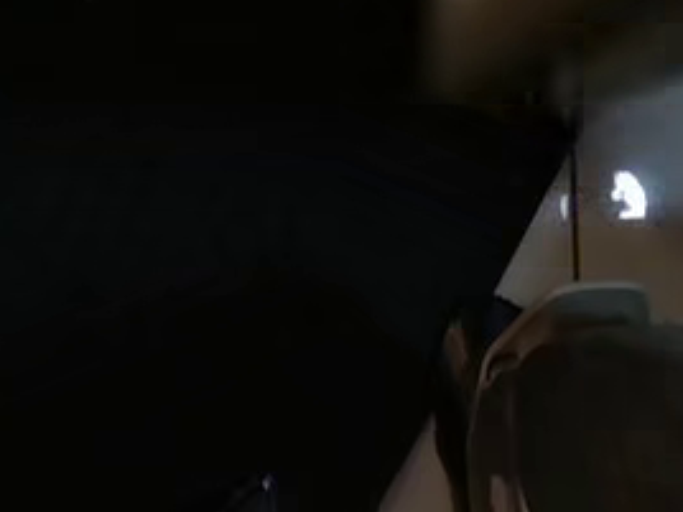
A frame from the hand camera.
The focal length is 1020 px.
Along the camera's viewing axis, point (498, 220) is 60.7 cm out.
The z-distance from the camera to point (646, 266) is 61.3 cm.
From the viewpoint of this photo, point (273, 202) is 60.0 cm away.
